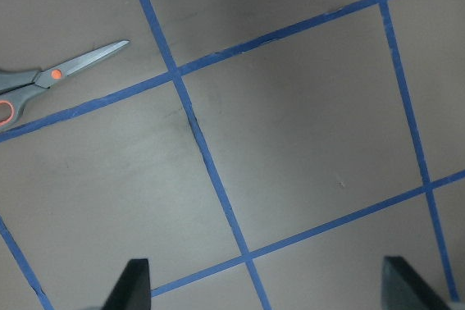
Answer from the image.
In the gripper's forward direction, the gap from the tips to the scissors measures 9.4 in.
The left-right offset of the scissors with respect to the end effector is 9.7 in left.
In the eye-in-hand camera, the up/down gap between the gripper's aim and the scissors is 2.9 in up.
